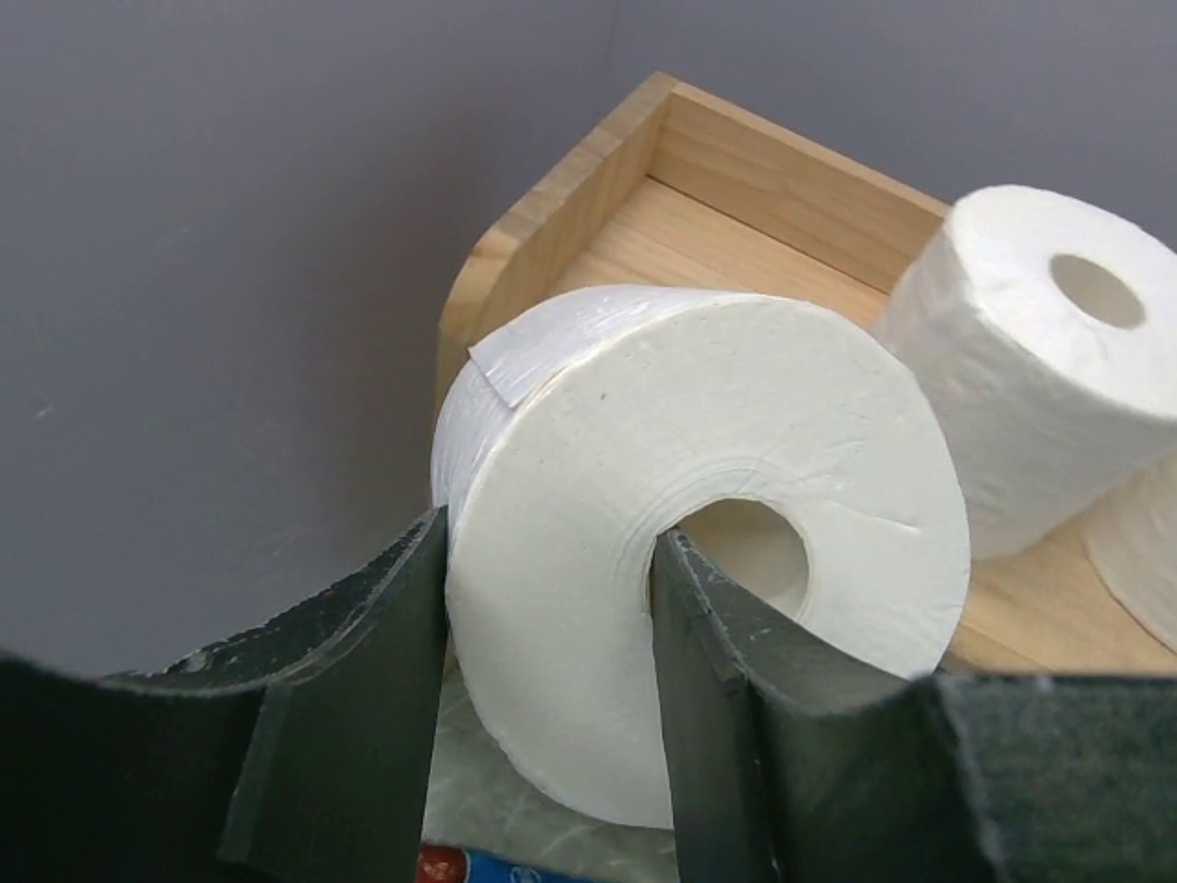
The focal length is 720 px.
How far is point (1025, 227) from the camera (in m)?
0.257
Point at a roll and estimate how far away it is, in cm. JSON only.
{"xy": [628, 412], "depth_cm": 12.6}
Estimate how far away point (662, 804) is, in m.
0.149
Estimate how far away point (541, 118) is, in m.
0.473
